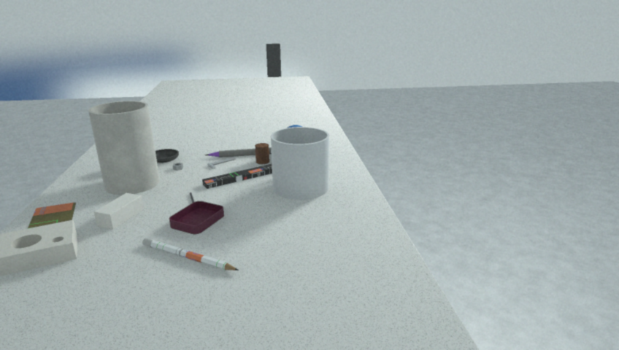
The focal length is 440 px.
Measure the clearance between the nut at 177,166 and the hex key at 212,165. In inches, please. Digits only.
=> 1.7
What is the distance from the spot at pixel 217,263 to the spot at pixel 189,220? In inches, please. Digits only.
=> 5.1
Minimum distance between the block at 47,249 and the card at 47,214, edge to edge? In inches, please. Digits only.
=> 1.0
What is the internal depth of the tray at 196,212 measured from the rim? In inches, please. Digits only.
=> 0.4
